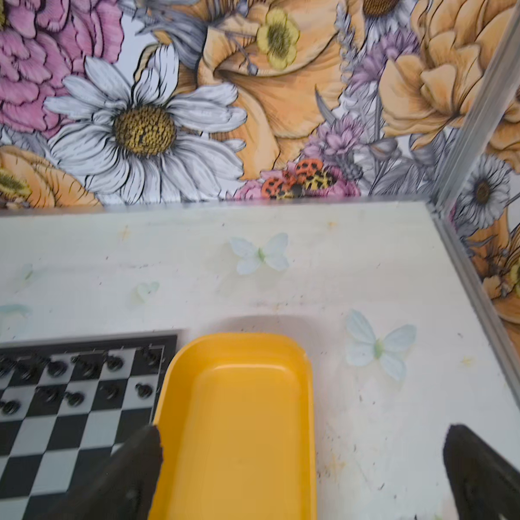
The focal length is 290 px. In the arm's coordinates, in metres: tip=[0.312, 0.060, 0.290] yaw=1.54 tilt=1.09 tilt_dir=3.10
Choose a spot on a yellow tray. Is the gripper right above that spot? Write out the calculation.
Yellow tray: pixel (234, 416)
Going straight down, the gripper lands at: (293, 482)
Offset right in the image: about -0.073 m
Offset up in the image: about 0.064 m
Image right, in the arm's axes = (cos(yaw), sin(yaw)) = (cos(1.54), sin(1.54)) = (0.031, 1.000)
Image up, in the arm's axes = (-sin(yaw), cos(yaw)) = (-1.000, 0.031)
Move = offset right * image right + offset up * image up = -0.073 * (0.031, 1.000) + 0.064 * (-1.000, 0.031) = (-0.066, -0.071) m
Target = tip + move = (0.312, 0.060) + (-0.066, -0.071) = (0.246, -0.011) m
Distance to move = sqrt((-0.066)^2 + (-0.071)^2) = 0.097 m
Lined up (within 0.02 m)? 0.097 >= 0.02, so no
